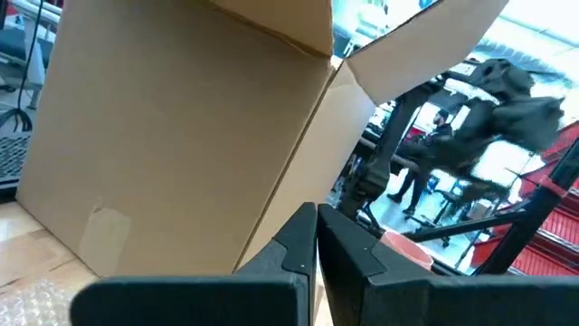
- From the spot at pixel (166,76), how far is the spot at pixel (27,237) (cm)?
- approx 22.2 cm
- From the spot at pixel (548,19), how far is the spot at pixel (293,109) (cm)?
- approx 433.3 cm
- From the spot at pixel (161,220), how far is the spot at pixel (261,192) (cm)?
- approx 9.8 cm
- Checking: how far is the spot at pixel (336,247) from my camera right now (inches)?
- Looks like 3.0 in.
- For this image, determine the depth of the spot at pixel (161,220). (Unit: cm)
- The spot at pixel (161,220) sits about 24.1 cm away.
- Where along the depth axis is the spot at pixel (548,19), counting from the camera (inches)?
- Approximately 123.6 in.
